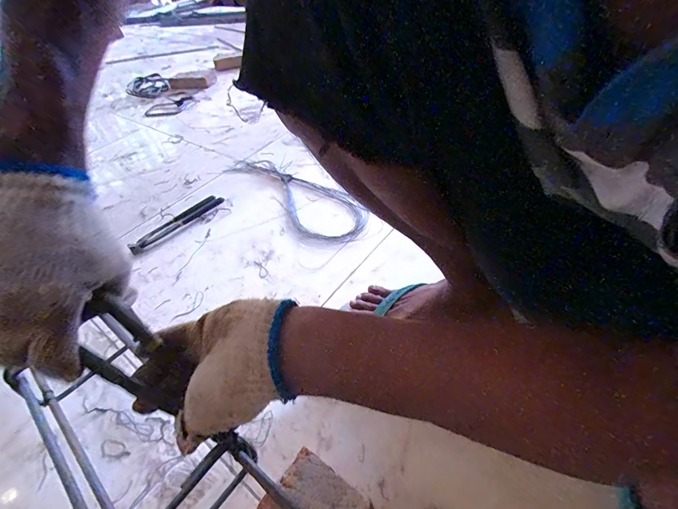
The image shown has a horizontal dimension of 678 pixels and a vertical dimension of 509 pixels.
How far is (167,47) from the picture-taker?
6.283 feet

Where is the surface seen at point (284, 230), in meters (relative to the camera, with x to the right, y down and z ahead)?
(-0.113, -0.049, 0.735)

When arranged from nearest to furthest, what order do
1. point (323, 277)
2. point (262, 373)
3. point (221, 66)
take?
point (262, 373) < point (323, 277) < point (221, 66)

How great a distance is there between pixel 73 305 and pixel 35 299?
2.1cm

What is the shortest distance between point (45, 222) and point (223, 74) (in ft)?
4.826

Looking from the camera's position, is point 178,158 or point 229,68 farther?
point 229,68

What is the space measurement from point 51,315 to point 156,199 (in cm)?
68.5

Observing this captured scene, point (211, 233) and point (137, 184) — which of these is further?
point (137, 184)

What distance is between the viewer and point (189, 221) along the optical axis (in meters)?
0.785

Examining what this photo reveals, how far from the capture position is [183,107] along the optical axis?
1.291m

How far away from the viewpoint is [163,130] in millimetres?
1151

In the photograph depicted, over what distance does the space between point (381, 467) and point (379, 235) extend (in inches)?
15.85

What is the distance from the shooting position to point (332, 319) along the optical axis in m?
0.264

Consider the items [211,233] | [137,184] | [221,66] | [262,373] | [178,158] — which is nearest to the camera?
[262,373]

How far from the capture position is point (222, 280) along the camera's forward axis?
657 millimetres

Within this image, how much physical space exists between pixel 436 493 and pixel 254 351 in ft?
1.023

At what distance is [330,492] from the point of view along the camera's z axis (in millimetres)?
330

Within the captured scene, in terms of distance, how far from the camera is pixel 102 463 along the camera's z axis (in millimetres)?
443

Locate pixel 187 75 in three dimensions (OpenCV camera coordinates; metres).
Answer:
(-0.642, -0.760, 1.497)

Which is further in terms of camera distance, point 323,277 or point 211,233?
point 211,233

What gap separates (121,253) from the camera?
28.7 centimetres

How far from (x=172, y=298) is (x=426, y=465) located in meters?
0.488

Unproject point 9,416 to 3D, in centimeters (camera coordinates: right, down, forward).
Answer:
(-46.9, 23.0, 50.1)
